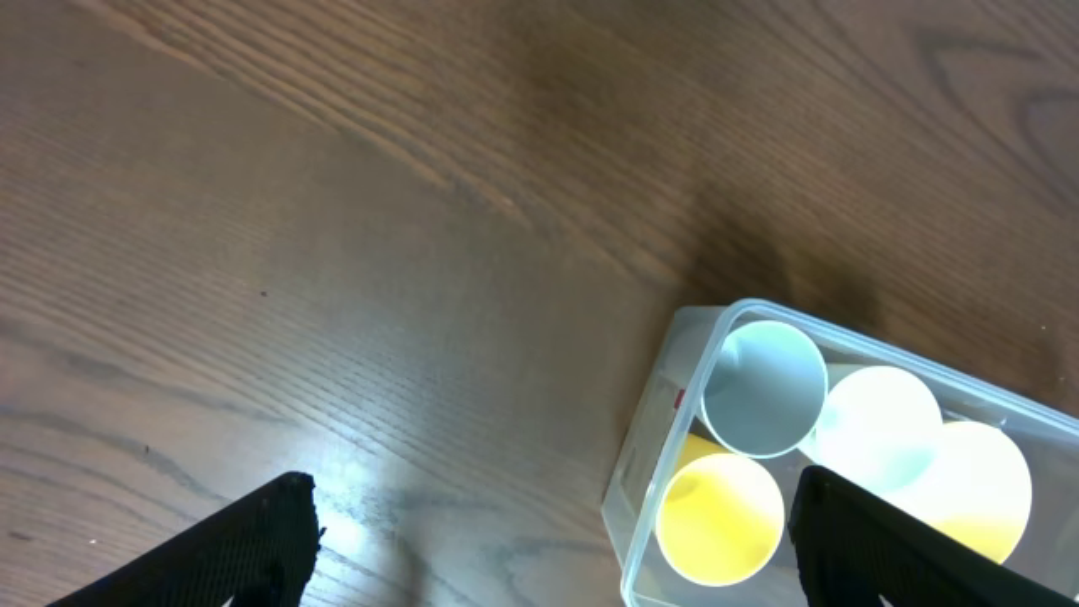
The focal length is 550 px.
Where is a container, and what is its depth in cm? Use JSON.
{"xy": [1042, 430], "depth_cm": 33.0}
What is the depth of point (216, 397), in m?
0.348
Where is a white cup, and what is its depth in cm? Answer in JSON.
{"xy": [766, 388], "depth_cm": 35.5}
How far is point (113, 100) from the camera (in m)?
0.326
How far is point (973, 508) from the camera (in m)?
0.391
